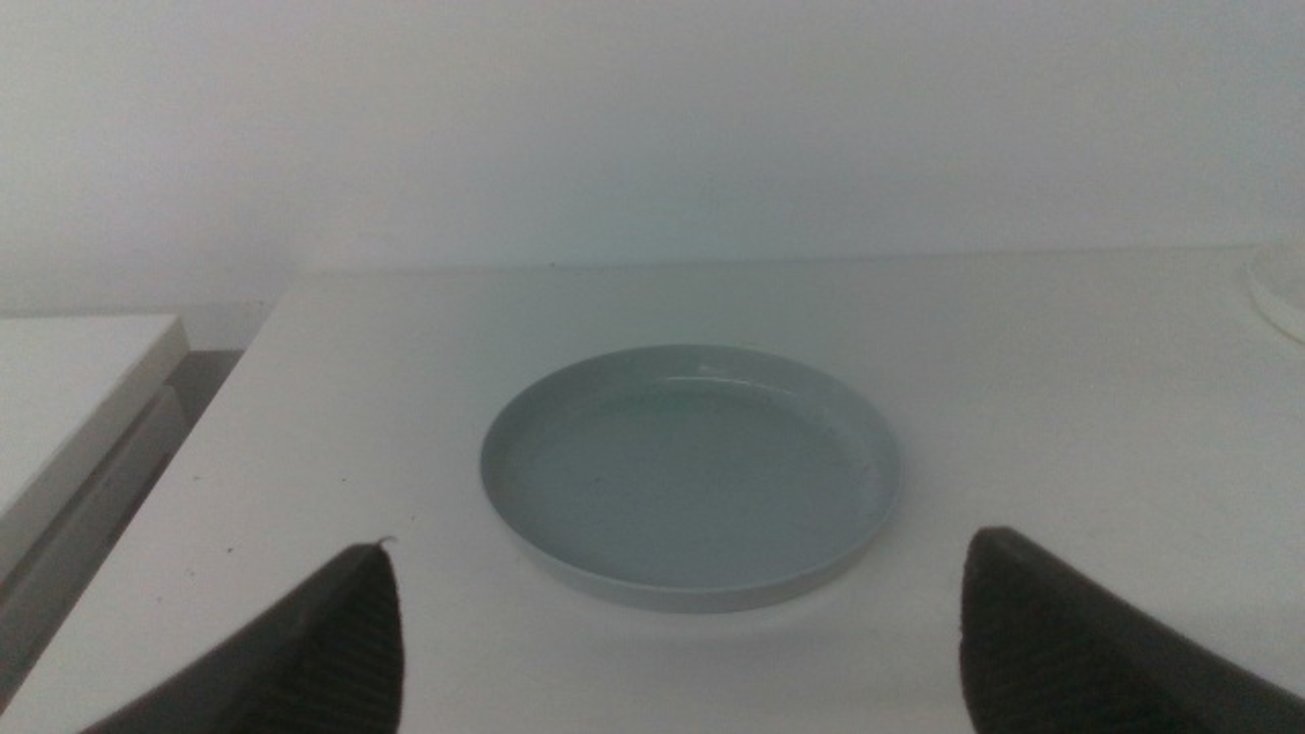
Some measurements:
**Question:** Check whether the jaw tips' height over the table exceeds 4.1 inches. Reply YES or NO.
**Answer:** YES.

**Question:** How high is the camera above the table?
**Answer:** 10.0 inches.

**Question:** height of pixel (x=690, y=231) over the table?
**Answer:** 0.9 inches.

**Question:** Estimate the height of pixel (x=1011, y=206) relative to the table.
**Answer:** 1.2 inches.

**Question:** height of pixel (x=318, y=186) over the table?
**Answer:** 2.5 inches.

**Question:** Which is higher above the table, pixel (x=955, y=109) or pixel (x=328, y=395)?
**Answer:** Pixel (x=955, y=109).

